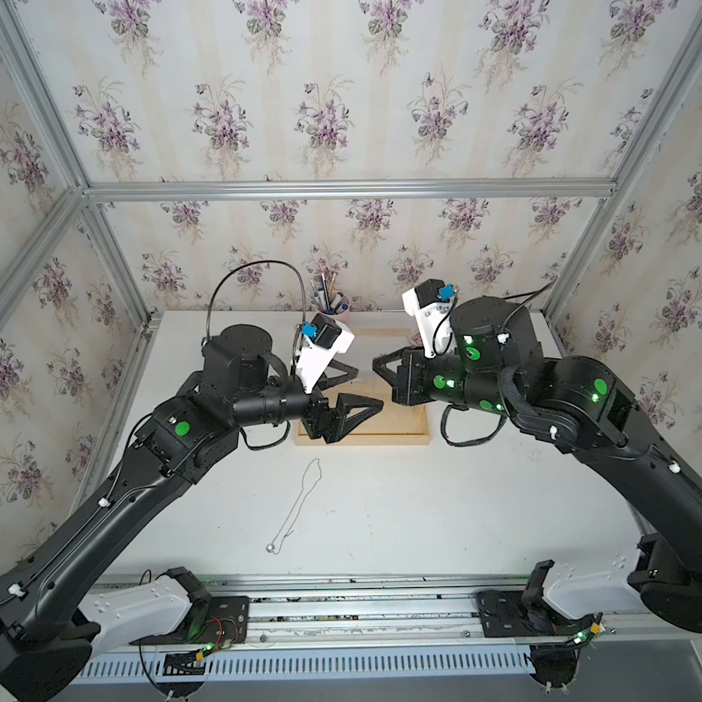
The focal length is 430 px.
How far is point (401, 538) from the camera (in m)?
0.838
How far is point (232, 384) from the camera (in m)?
0.456
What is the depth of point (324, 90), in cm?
84.8
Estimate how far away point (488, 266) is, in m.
1.174
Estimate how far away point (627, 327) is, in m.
0.984
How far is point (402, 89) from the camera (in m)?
0.845
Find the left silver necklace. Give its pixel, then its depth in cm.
(312, 474), 92.3 cm
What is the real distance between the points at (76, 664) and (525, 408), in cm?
50.8
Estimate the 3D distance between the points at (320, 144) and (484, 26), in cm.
36.5
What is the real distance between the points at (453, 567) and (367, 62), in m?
0.972
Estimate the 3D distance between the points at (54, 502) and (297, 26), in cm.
102.4
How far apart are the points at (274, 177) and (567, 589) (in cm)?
94.4
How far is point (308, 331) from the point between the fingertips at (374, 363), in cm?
13.2
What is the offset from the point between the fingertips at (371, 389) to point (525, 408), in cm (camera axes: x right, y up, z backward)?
12.8, -0.1, 19.0
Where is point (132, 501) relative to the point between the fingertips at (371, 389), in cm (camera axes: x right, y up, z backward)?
-24.4, -9.2, 17.8
